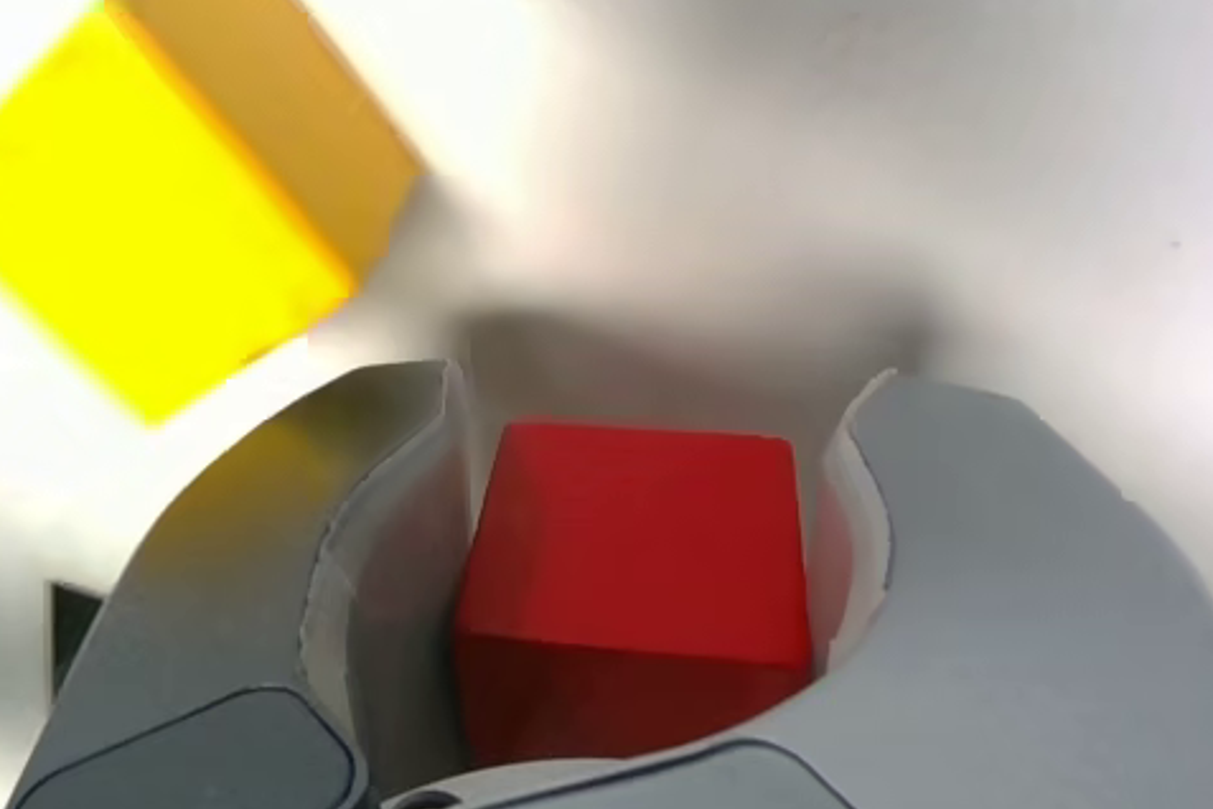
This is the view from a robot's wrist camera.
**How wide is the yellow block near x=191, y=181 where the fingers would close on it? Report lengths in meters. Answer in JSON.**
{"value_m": 0.054}

